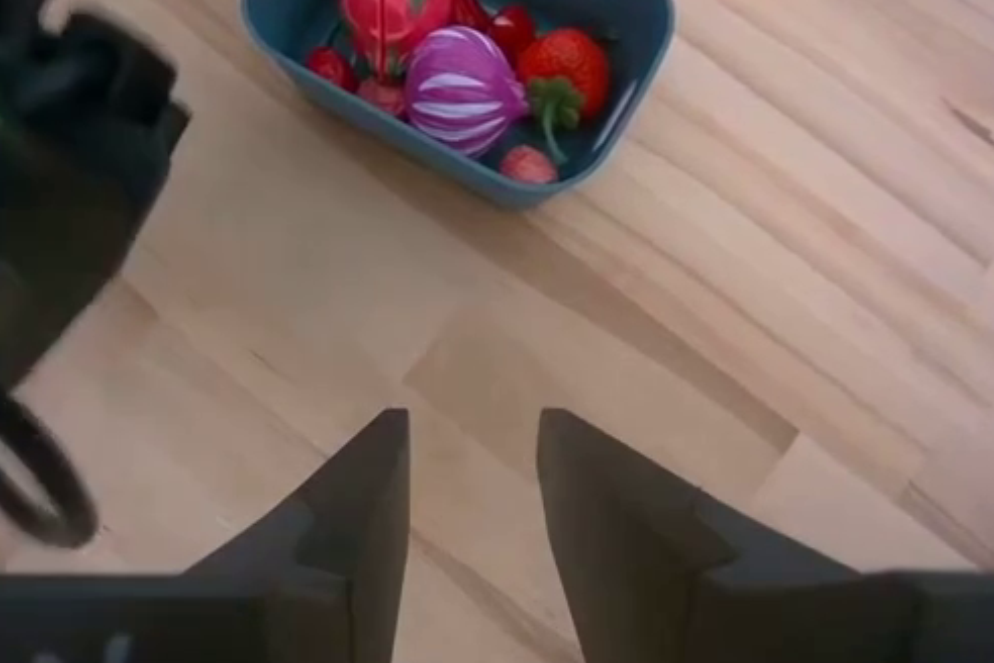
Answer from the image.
Along the gripper's pointing direction, the red strawberry seen at [528, 164] lies ahead of the fingertips by nineteen centimetres.
Measured along the approach axis, the fingertips are short of the tupperware seen at [621, 11] by twenty centimetres.
To center on the red strawberry seen at [528, 164], the arm must translate right.
Looking through the wrist camera, the vertical separation between the gripper's forward line and the tupperware seen at [621, 11] is eight centimetres up.
With respect to the gripper tips, the lateral displacement of the tupperware seen at [621, 11] is seven centimetres to the right.
